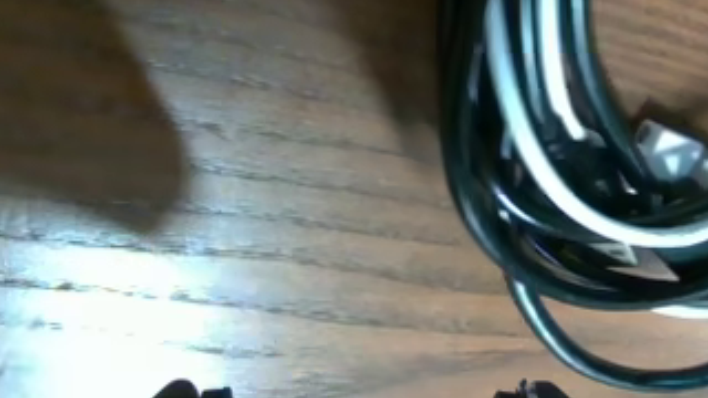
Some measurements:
depth of the coil at (x=503, y=191)
No need to be exact.
12cm.
Estimate the camera's range to point (x=549, y=281). No need to be exact.
13cm.
Let me check the distance from point (x=640, y=215) to the coil at (x=503, y=191). No need to be exact.
3cm.
Is point (x=549, y=275) nearer than 8cm to the camera or not?
No.
In three-dimensional space, how far apart are point (x=450, y=290) and point (x=173, y=191)? No need to be exact.
6cm.
